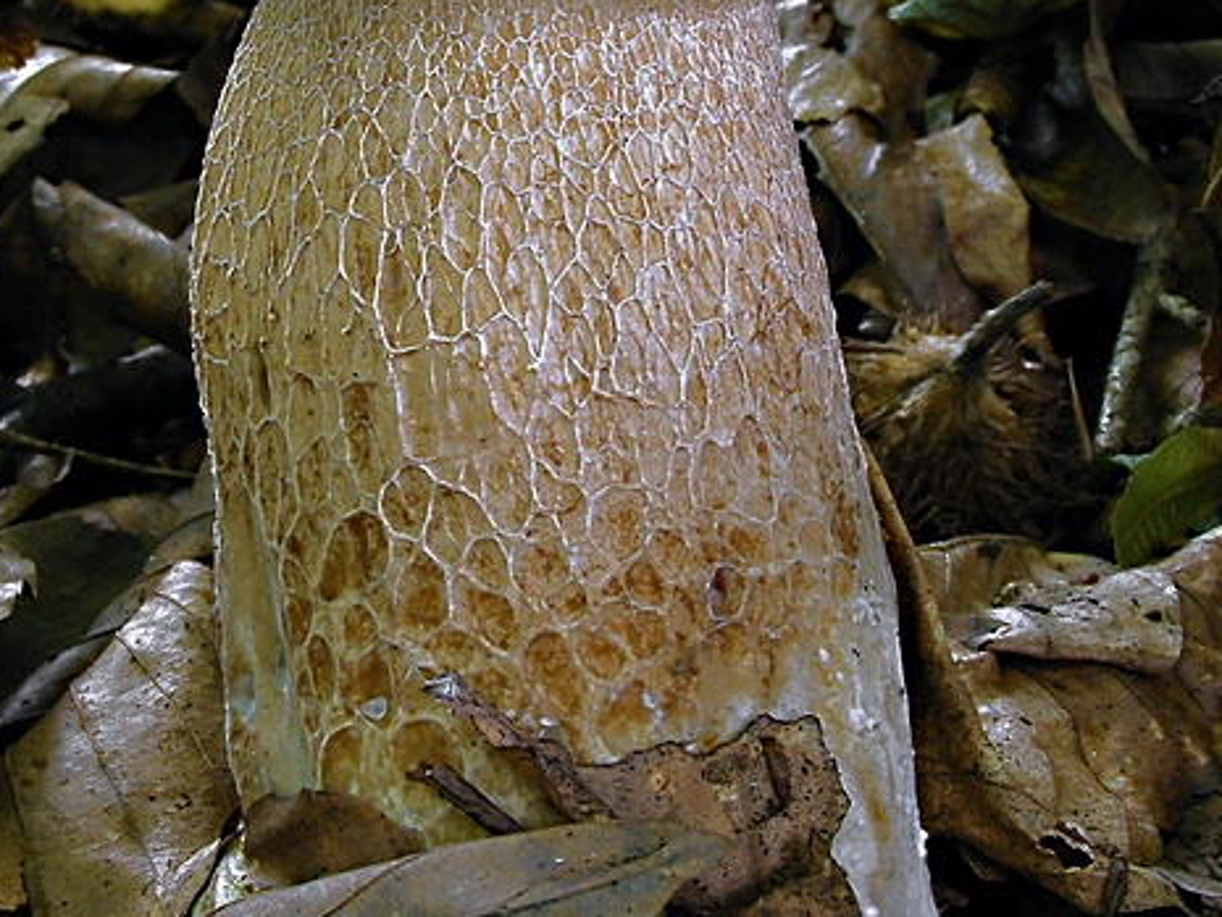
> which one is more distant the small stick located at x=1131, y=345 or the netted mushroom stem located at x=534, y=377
the small stick
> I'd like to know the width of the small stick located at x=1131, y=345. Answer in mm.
around 4 millimeters
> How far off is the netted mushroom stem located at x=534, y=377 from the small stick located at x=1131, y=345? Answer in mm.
around 105 millimeters
